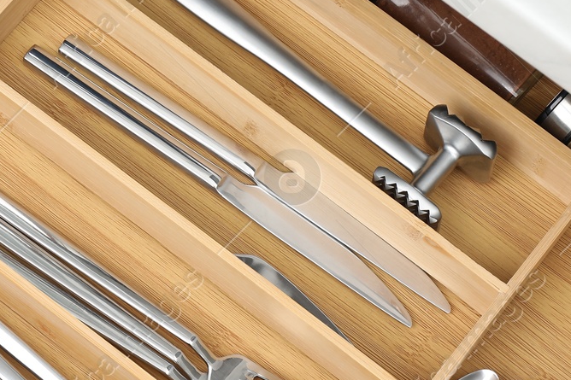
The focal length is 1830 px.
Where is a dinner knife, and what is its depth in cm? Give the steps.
Location: (263, 175)
Opposite edges: (64, 41), (450, 303)
Span in pixels = √((450 − 64)² + (303 − 41)²) = 467 px
True span ≈ 22.3 cm
Distance = focal length × true span / span in pixels = 1830 × 22.3 / 467 = 87.4 cm
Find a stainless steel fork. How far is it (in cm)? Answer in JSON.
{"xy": [105, 294], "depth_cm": 86.7}
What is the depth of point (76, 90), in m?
0.877
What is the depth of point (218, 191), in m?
0.877
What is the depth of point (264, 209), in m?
0.875
